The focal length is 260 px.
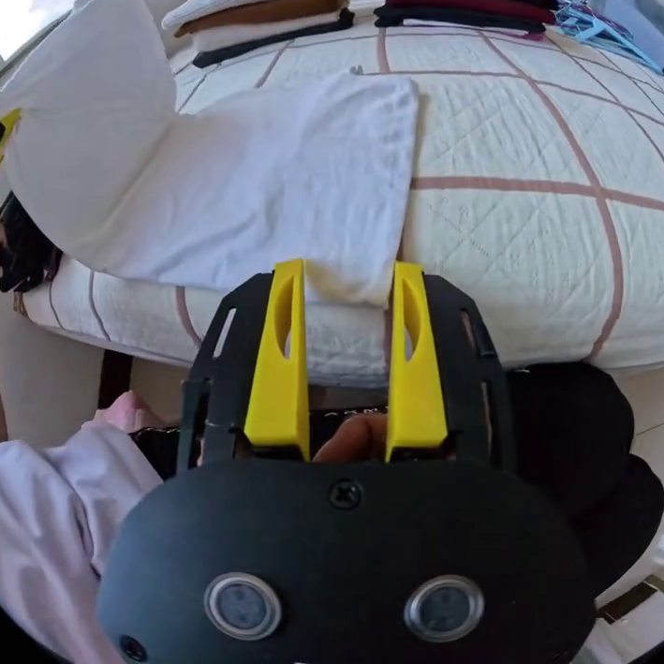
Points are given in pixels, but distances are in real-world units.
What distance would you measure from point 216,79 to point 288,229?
503mm

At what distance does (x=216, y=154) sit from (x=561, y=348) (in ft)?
1.30

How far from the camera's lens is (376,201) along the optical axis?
0.18 metres

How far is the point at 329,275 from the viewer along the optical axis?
7.10 inches

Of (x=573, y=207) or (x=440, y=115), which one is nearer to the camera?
(x=573, y=207)

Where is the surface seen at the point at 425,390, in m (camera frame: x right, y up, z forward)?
(0.026, -0.017, 0.071)

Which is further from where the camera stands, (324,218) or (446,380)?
(324,218)

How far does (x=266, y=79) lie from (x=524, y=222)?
435mm

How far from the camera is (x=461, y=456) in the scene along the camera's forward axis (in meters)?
0.06

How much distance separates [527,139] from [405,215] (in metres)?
0.16

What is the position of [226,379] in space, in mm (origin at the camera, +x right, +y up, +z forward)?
(-32, -15, 76)

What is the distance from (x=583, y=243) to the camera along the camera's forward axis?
0.14m

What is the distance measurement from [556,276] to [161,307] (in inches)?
14.42

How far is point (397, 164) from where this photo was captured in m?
0.18

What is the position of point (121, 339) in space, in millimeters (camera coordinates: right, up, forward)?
(-304, -20, 313)

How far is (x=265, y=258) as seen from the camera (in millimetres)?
196

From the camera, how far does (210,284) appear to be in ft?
0.69

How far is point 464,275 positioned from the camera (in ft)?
0.54

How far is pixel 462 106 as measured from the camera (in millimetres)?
180

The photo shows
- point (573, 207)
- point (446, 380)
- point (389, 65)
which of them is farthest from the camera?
point (389, 65)

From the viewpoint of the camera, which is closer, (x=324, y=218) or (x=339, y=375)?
(x=324, y=218)

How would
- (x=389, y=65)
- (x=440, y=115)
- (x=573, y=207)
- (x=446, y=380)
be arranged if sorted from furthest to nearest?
(x=389, y=65) > (x=440, y=115) > (x=573, y=207) > (x=446, y=380)

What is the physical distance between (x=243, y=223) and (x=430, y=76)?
11.07 inches
